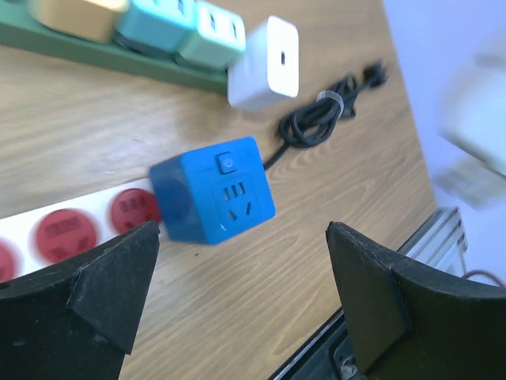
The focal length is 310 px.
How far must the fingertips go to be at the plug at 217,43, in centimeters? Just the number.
14.3

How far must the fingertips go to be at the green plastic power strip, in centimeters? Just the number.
18.9

